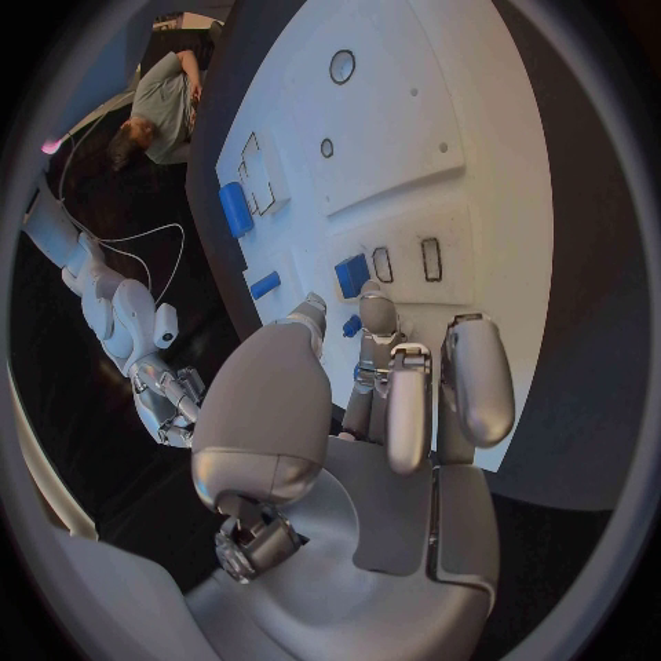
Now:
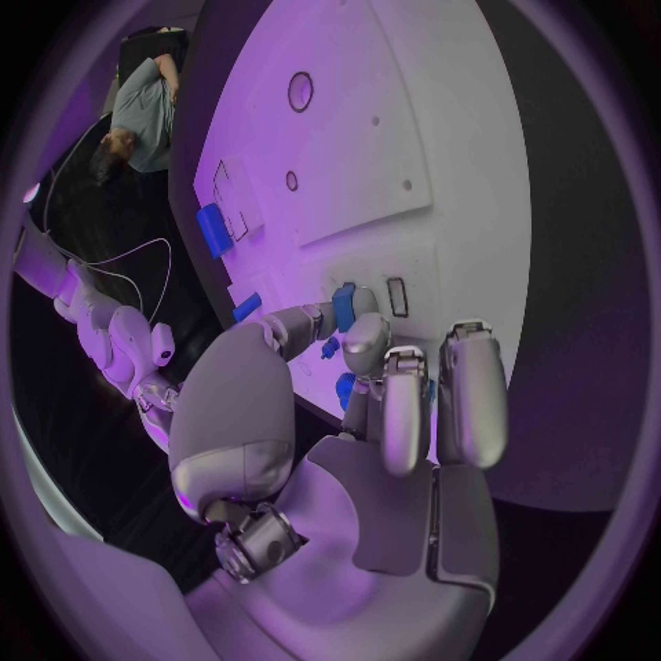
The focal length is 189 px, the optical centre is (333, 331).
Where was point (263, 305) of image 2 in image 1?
[282, 284]
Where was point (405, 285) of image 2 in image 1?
[440, 246]
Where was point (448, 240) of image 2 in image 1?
[480, 201]
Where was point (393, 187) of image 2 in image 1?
[429, 150]
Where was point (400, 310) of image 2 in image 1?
[433, 274]
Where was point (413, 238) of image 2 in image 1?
[447, 200]
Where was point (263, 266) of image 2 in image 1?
[285, 244]
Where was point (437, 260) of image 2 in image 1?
[470, 221]
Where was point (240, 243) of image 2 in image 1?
[263, 218]
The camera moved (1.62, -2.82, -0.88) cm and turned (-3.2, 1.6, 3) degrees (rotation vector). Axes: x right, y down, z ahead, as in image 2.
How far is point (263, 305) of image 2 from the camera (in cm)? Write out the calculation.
Same point in image 1: (282, 284)
Lens distortion: too large to triangulate
Depth ~ 23.7 cm
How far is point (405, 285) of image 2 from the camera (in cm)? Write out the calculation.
Same point in image 1: (440, 246)
Lens distortion: too large to triangulate
Depth ~ 10.9 cm
